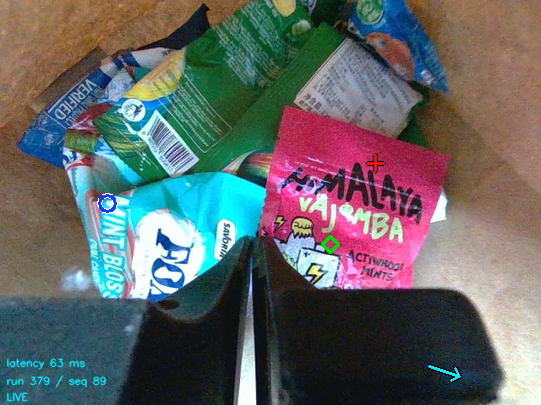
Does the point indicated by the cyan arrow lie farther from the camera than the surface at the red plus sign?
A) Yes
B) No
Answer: B)
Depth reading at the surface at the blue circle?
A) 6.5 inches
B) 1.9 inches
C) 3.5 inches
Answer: A)
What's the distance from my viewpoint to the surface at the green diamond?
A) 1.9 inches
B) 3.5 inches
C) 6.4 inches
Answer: C)
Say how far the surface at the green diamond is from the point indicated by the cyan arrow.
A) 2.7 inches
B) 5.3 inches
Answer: B)
